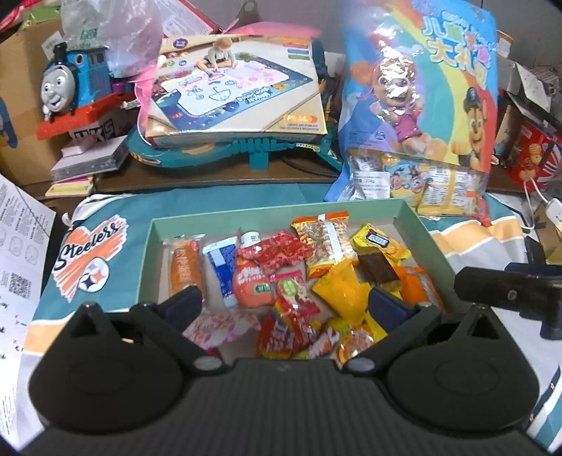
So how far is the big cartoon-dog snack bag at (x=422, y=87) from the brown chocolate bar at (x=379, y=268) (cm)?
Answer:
Just about 30.8 cm.
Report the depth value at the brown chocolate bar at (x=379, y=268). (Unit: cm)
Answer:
I'd estimate 30.7 cm.
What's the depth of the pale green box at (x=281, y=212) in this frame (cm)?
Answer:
35.3 cm, roughly.
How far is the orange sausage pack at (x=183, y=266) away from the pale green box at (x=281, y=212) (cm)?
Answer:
Roughly 14.7 cm.
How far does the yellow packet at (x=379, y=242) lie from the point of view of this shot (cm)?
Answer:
Approximately 35.5 cm.
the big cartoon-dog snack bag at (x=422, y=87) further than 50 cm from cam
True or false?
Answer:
false
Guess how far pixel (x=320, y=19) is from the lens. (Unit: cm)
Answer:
The depth is 59.5 cm.
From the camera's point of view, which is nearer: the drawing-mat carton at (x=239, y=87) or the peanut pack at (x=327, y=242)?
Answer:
The peanut pack sits closer.
